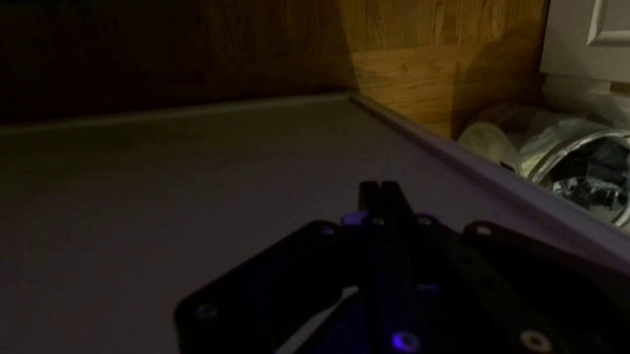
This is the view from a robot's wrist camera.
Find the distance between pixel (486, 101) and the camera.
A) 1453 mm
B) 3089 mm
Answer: A) 1453 mm
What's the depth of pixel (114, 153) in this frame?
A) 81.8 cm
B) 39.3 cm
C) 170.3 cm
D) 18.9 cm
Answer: A) 81.8 cm
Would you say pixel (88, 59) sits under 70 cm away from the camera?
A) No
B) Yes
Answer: A) No
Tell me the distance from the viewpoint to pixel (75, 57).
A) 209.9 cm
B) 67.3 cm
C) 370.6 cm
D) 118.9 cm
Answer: D) 118.9 cm
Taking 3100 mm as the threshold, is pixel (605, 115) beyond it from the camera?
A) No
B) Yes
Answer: A) No
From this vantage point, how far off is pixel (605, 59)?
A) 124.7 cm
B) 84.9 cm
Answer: A) 124.7 cm
